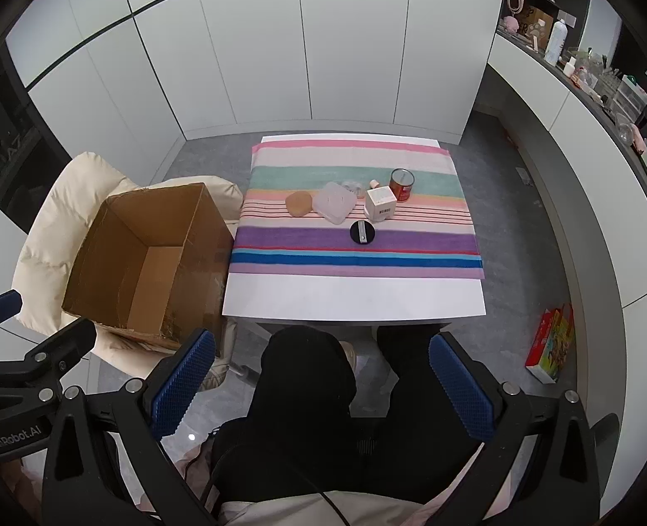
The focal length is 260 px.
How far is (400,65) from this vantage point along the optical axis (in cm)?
94.2

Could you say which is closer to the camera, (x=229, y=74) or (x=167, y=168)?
(x=229, y=74)

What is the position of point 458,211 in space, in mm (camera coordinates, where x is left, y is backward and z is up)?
(-337, -570, 126)

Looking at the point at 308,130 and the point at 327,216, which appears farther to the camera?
the point at 308,130

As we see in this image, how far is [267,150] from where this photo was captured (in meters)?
0.681

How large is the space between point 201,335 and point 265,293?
412mm

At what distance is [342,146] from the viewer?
2.216 ft

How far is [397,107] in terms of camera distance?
1181mm

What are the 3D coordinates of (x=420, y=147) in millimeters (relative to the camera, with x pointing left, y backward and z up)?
(-290, -672, 341)

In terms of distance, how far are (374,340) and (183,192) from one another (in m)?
0.786

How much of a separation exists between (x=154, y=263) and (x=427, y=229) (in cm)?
69.2

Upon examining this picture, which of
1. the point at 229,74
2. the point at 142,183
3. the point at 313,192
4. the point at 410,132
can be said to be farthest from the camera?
the point at 410,132

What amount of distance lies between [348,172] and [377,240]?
0.209m

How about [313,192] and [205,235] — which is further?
[313,192]

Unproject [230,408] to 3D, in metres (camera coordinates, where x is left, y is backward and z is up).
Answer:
(0.341, -0.796, -0.539)

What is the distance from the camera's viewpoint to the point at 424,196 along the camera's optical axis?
591mm

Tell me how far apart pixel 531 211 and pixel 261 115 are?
1.677 m

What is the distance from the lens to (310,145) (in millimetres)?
684

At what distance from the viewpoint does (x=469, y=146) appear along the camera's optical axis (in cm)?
132.3

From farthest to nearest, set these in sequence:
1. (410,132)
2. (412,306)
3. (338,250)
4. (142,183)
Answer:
(410,132), (142,183), (338,250), (412,306)

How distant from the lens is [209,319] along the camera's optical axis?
17.41 inches

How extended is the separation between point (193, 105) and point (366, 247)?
1.444 meters

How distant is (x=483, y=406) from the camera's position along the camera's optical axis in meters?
0.062
